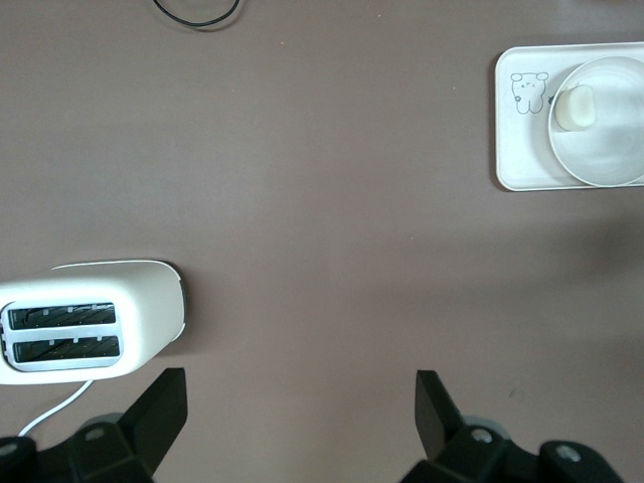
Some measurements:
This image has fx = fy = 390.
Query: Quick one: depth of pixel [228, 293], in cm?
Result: 63.5cm.
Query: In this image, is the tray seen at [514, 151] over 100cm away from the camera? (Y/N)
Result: N.
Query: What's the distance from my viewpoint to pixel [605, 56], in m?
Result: 0.598m.
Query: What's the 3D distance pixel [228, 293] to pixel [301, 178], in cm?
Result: 21.9cm.
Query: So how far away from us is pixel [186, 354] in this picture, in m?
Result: 0.643m.
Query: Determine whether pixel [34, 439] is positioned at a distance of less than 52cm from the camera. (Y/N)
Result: N.
